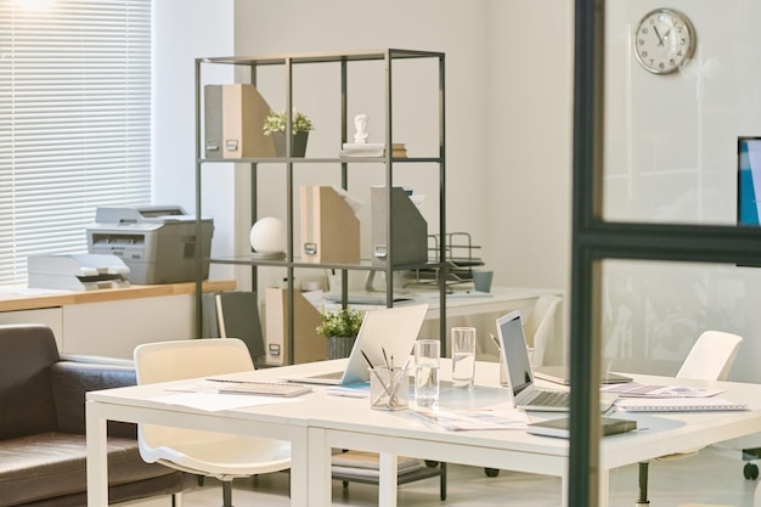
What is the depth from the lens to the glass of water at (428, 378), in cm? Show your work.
Edges: (427, 339), (426, 408)
Real size across the view ~ 17.5 cm
Size in pixels = sqrt((427 - 426)**2 + (408 - 339)**2) = 69 px
Focal length ~ 1880 px
Distance = focal length * real size / size in pixels = 1880 * 17.5 / 69 = 476.8 cm
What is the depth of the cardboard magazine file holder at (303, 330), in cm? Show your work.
Edges: (295, 289), (295, 363)
Real size across the view ~ 33.4 cm
Size in pixels = 363 - 289 = 74 px
Distance = focal length * real size / size in pixels = 1880 * 33.4 / 74 = 848.5 cm
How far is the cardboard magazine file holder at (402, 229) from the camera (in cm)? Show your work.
Edges: (398, 186), (398, 266)
Real size across the view ~ 32.9 cm
Size in pixels = 266 - 186 = 80 px
Distance = focal length * real size / size in pixels = 1880 * 32.9 / 80 = 773.1 cm
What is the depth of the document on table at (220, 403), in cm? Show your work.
Edges: (154, 400), (300, 400)
Real size across the view ~ 38.2 cm
Size in pixels = 300 - 154 = 146 px
Distance = focal length * real size / size in pixels = 1880 * 38.2 / 146 = 491.9 cm
